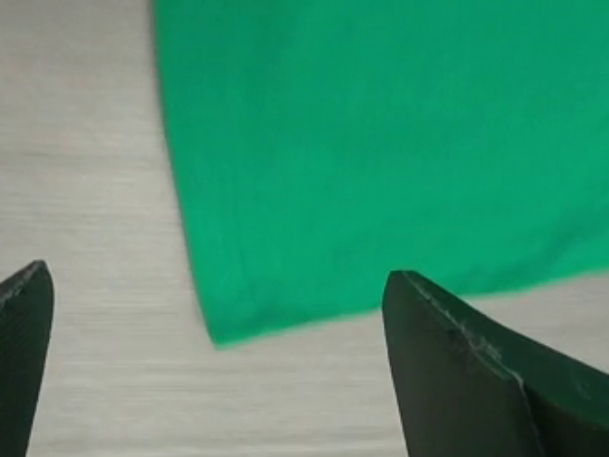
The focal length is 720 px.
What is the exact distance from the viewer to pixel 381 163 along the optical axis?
10.79 inches

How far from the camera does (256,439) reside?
1.069ft

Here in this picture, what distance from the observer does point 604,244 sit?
1.050 ft

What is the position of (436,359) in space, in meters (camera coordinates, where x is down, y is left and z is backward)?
(0.020, -0.020, -0.116)

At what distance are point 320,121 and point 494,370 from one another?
0.579 feet

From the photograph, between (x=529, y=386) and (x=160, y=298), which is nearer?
(x=529, y=386)

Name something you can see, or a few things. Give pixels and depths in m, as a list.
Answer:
- green cloth (476,26): 0.257 m

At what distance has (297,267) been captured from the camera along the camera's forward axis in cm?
28.7

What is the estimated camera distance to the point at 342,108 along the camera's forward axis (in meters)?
0.259

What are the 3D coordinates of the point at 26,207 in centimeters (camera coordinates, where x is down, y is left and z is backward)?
(-0.7, 9.9, -24.7)

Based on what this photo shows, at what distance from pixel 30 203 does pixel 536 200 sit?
198 mm

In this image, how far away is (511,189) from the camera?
0.965 ft

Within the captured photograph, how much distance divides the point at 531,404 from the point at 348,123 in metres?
0.189

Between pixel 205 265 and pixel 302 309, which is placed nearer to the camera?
pixel 205 265

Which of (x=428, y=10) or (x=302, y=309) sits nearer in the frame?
(x=428, y=10)

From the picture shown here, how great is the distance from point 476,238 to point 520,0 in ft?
0.314

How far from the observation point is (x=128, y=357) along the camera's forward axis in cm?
28.8

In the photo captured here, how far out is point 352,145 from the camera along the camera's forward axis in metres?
0.268
